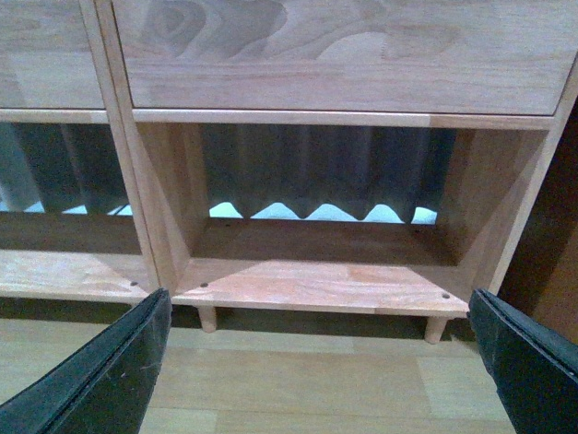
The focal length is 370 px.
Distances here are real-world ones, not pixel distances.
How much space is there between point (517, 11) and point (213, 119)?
1.182 feet

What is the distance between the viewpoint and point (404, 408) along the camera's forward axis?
634 millimetres

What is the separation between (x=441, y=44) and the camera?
1.338ft

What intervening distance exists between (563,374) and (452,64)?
0.425 meters

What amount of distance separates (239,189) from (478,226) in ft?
1.679

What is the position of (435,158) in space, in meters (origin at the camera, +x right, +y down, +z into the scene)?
(0.321, -0.129, 0.804)

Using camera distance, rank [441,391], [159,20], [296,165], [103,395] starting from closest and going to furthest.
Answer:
[103,395], [159,20], [441,391], [296,165]

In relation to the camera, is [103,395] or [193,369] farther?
[193,369]

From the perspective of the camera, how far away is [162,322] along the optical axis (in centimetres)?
9.5

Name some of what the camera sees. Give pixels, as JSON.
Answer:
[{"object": "dark brown cabinet", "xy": [557, 243]}]

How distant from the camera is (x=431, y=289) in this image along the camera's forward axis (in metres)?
0.707

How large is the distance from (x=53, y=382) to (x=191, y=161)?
2.232 feet

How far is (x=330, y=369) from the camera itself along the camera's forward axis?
69.9cm

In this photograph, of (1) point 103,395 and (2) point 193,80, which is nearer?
(1) point 103,395

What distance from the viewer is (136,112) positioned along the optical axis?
470 millimetres

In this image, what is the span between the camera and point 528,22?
393 millimetres

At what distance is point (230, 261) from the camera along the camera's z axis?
781 mm

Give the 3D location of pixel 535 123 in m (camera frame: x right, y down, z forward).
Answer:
(0.301, -0.114, 0.446)
